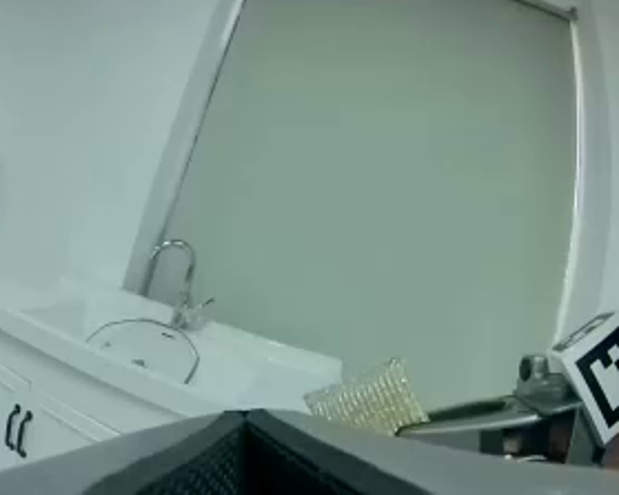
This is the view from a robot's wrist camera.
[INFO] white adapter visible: no
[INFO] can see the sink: yes
